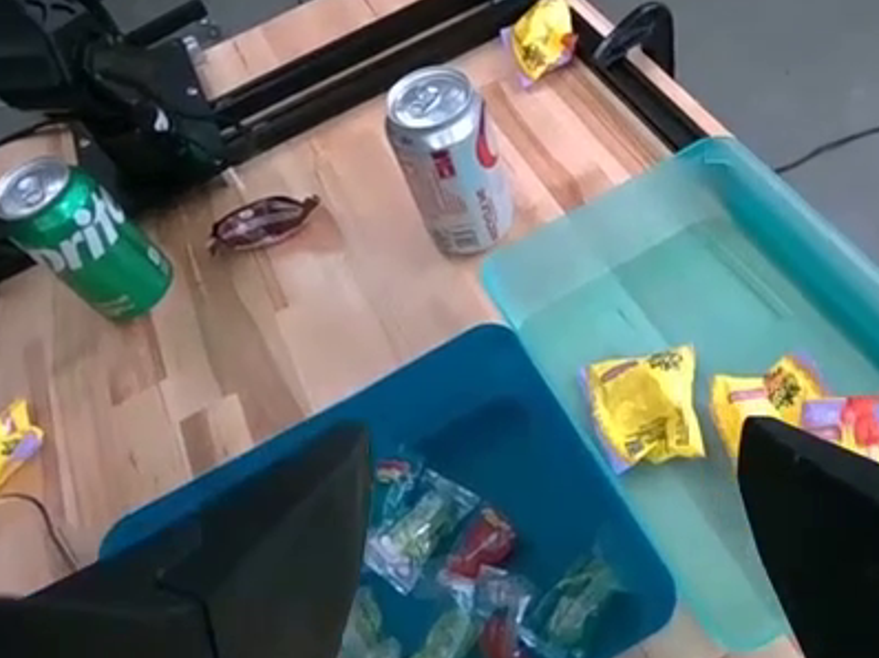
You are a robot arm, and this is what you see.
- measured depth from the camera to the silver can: 42.6 centimetres
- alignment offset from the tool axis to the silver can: left: 4.8 centimetres / up: 1.9 centimetres
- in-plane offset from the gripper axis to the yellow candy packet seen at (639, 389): right: 7.3 centimetres / down: 12.9 centimetres
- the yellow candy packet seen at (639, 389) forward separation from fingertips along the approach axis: 28.9 centimetres
